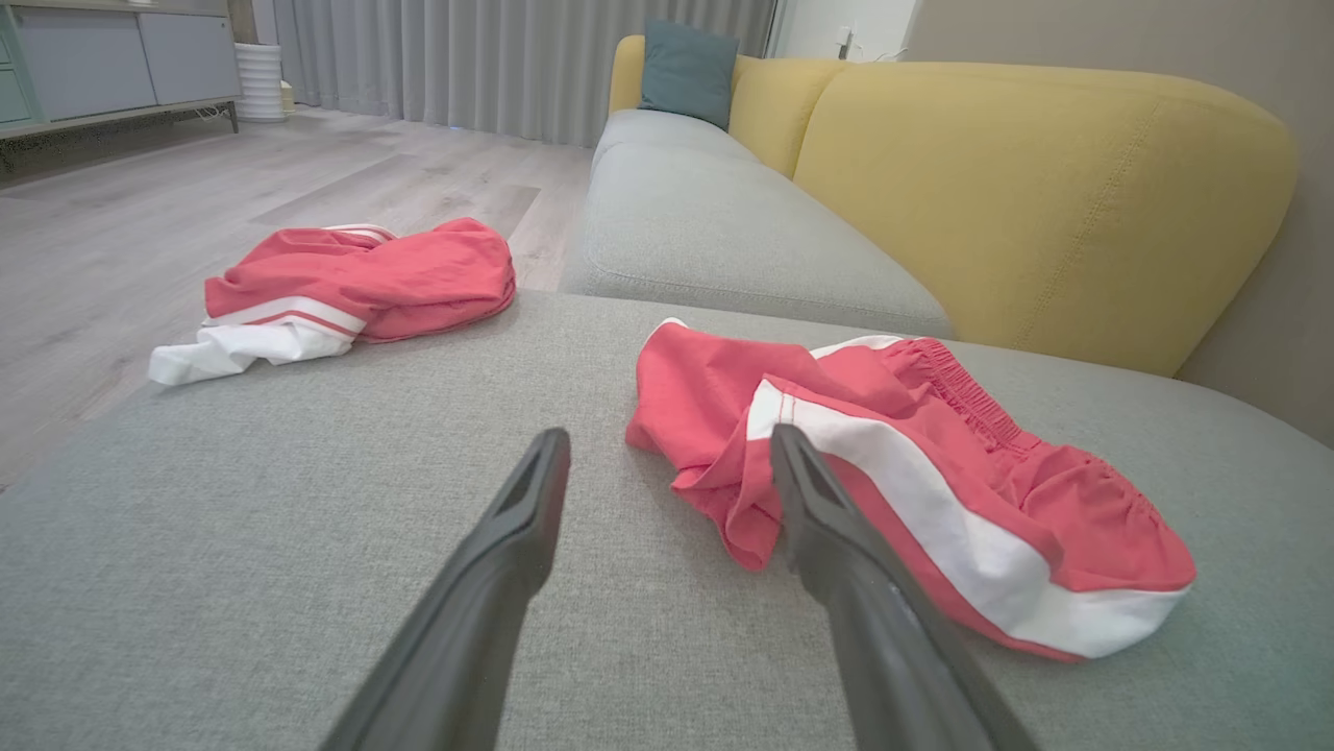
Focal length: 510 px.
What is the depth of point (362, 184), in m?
1.94
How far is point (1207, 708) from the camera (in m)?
0.21
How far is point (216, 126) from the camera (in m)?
2.39
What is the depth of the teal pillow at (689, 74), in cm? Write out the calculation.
Real size ≈ 43.1 cm
Edges: (644, 68), (731, 80)
Apparent size = √((731 - 644)² + (80 - 68)²) = 88 px
Distance from the camera = focal length · real size / apparent size = 510 · 43.1 / 88 = 249.8 cm
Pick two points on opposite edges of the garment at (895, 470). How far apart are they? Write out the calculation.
Real size ≈ 28.6 cm
Edges: (638, 393), (1190, 558)
Apparent size = √((1190 - 638)² + (558 - 393)²) = 576 px
